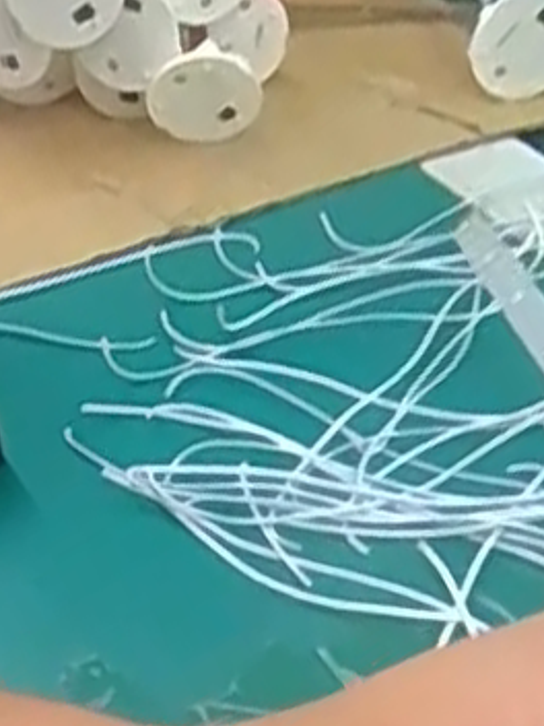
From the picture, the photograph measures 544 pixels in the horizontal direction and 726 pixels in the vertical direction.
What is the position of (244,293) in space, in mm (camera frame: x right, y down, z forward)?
(-9, -21, 420)

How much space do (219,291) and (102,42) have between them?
114 mm

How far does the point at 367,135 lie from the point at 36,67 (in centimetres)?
12.0

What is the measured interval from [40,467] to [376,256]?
131mm

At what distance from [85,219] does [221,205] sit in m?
0.046

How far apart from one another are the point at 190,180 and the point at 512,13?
12.9 centimetres

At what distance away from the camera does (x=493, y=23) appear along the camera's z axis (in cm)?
50.5

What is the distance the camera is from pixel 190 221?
1.484ft

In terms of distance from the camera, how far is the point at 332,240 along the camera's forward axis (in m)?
0.438

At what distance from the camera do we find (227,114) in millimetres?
487

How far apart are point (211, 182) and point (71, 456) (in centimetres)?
14.6

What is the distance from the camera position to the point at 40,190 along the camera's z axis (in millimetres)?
480

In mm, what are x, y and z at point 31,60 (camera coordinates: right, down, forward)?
(-84, -104, 477)

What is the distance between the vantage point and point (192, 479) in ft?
1.146

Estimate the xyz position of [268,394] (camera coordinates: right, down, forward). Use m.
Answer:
(-0.001, 0.009, 0.379)

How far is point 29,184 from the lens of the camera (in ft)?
1.587

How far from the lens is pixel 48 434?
1.215 feet

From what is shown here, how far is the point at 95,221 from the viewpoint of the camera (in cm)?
45.6
